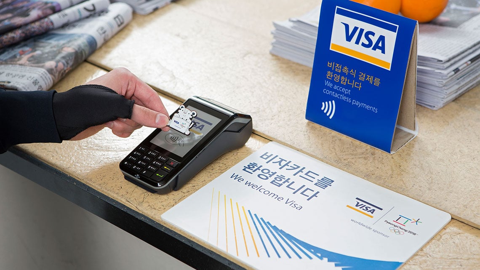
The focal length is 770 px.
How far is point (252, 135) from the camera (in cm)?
113.1
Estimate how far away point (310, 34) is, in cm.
129.1
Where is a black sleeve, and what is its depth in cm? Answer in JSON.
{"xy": [88, 108], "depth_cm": 102.5}
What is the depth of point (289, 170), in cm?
105.0
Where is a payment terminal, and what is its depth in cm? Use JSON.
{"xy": [186, 145], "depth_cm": 103.4}
